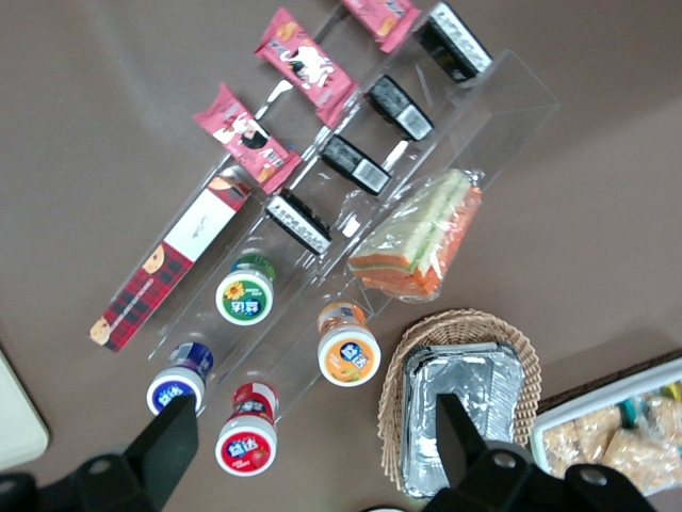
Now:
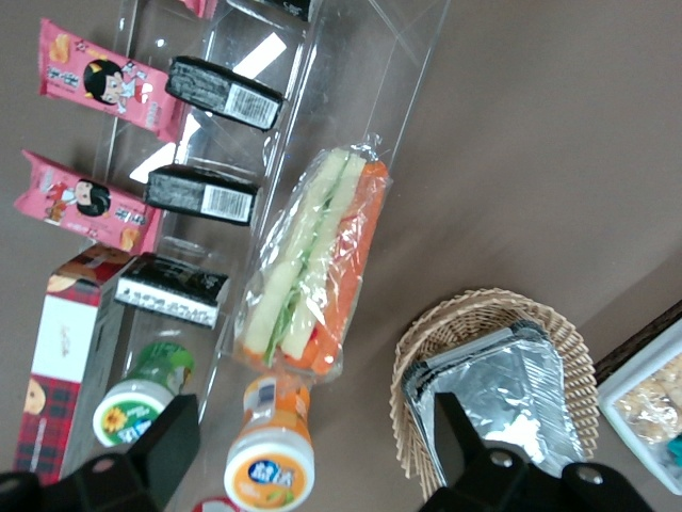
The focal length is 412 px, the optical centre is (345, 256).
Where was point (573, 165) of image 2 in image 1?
[571, 248]
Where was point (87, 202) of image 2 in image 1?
[250, 136]
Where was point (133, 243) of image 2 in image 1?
[266, 178]
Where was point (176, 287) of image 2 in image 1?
[309, 217]
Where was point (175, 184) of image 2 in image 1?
[345, 149]
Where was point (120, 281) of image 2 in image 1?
[277, 198]
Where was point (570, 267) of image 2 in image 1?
[544, 320]
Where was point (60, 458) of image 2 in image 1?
[146, 314]
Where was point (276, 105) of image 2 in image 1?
[429, 128]
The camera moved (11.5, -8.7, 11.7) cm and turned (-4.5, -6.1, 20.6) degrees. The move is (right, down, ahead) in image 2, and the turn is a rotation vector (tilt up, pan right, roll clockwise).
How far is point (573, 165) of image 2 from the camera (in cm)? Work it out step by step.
Match in image 1: (571, 248)
Lens distortion: small
Corrected for the turn = (571, 248) rotated by (4.5, 6.1, -20.6) degrees = (609, 121)
Disparity in y = 121 - 165 = -44 px
Pixels from centre = 121 - 256 = -135 px
Depth = (focal length × move down - pixels from centre × move ahead) / disparity = (412 × (-8.7) - (-135) × 11.7) / (-44) = (-3584.4 - (-1579.5)) / (-44) = -2004.9 / (-44) = 45.6 cm
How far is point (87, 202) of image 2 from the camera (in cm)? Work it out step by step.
Match in image 1: (250, 136)
Lens distortion: small
Corrected for the turn = (250, 136) rotated by (4.5, 6.1, -20.6) degrees = (251, 138)
Disparity in x = 251 - 87 = 164 px
Pixels from centre = 251 - 345 = -94 px
Depth = (focal length × move right - pixels from centre × move ahead) / disparity = (412 × 11.5 - (-94) × 11.7) / 164 = (4738 - (-1099.8)) / 164 = 5837.8 / 164 = 35.6 cm
